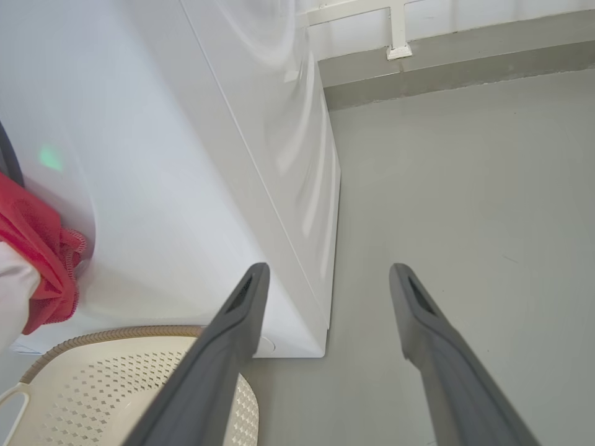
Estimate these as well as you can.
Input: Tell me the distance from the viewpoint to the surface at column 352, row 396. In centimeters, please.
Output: 37.7 centimeters
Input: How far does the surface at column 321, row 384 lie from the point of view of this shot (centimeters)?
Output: 39.7 centimeters
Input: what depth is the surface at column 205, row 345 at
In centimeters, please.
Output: 7.0 centimeters
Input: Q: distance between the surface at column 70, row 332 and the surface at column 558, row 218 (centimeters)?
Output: 73.6 centimeters
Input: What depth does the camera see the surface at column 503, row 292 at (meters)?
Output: 0.400 meters
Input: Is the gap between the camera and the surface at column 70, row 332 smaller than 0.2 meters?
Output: no
